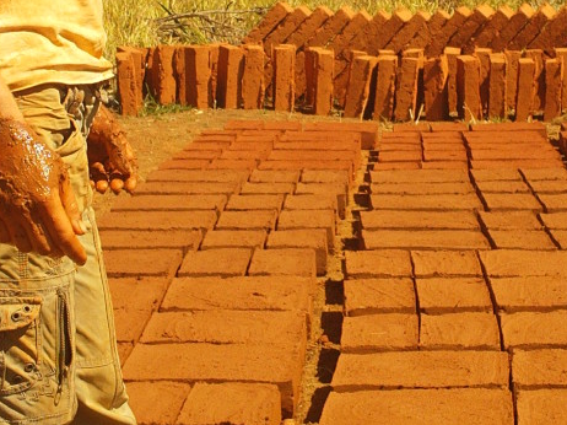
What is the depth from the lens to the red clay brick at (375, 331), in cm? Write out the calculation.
Edge pixels: (341, 334), (419, 331)
Real span parallel to the image plane ≈ 22.6 cm
Span in the image = √((419 − 341)² + (334 − 331)²) = 78 px
Focal length ≈ 1260 px
Distance = focal length × real span ÷ span in the image = 1260 × 22.6 ÷ 78 = 365.1 cm
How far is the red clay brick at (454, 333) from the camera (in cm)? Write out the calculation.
Edge pixels: (419, 331), (499, 332)
Real span parallel to the image plane ≈ 23.3 cm
Span in the image = √((499 − 419)² + (332 − 331)²) = 80 px
Distance = focal length × real span ÷ span in the image = 1260 × 23.3 ÷ 80 = 367.0 cm
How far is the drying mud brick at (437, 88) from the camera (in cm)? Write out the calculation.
Edge pixels: (436, 57), (435, 121)
Real span parallel to the image plane ≈ 37.9 cm
Span in the image = √((436 − 435)² + (121 − 57)²) = 64 px
Distance = focal length × real span ÷ span in the image = 1260 × 37.9 ÷ 64 = 746.2 cm
